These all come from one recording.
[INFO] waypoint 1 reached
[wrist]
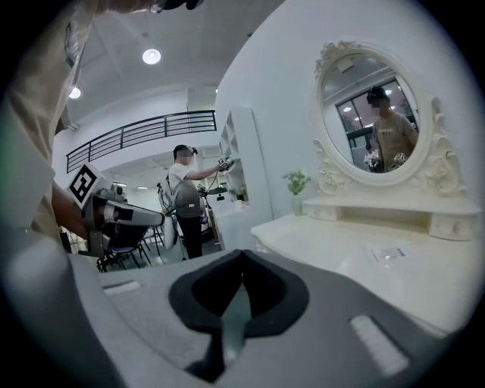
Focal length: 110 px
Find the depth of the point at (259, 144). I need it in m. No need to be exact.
Looks like 1.3 meters.
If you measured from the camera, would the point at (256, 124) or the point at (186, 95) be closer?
The point at (256, 124) is closest.
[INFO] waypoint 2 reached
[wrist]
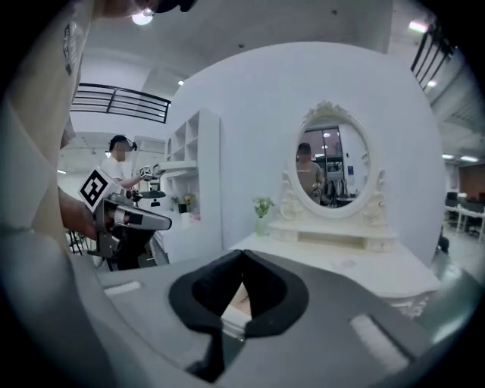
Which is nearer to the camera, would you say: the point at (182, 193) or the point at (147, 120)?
It looks like the point at (182, 193) is nearer.
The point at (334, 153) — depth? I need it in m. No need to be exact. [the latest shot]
Looks like 0.6 meters.
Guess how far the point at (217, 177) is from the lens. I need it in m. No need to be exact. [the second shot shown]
That's 1.2 meters.
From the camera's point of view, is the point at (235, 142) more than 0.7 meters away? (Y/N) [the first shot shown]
Y
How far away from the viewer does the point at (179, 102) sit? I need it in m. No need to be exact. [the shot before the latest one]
Looks like 3.2 meters.
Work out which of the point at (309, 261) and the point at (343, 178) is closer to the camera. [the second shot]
Looks like the point at (309, 261).
